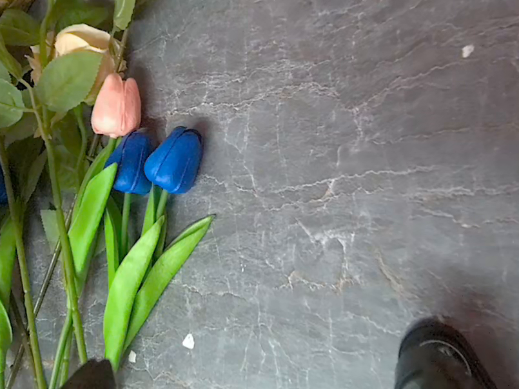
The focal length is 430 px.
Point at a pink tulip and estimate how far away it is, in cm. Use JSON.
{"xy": [116, 108], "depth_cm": 32.4}
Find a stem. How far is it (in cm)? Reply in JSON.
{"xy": [0, 143], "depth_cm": 36.8}
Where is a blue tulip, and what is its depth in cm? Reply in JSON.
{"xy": [172, 168], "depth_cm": 28.9}
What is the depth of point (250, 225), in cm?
28.5
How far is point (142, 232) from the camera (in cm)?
30.3
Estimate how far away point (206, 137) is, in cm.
31.6
